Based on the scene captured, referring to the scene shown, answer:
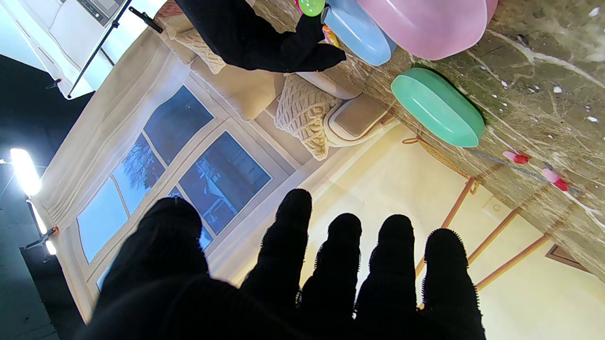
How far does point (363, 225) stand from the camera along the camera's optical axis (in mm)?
555

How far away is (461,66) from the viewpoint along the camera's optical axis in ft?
0.809

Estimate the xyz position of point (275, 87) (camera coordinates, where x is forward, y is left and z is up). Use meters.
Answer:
(0.759, 0.089, 0.256)

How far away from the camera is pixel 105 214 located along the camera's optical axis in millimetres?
830

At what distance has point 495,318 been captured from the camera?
462 mm

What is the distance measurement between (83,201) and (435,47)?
3.651 ft

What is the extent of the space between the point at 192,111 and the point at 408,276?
2.816ft

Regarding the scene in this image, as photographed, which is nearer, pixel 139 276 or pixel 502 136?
pixel 139 276

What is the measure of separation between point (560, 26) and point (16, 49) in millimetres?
3767

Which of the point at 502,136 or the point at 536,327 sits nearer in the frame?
the point at 502,136

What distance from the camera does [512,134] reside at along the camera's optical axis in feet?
0.913

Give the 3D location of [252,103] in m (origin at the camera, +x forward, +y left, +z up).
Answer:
(0.756, 0.158, 0.207)

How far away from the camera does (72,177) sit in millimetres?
926

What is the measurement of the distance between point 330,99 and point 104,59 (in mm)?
1392

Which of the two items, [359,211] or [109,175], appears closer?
[359,211]

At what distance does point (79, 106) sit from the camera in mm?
2714

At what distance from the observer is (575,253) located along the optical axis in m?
0.429
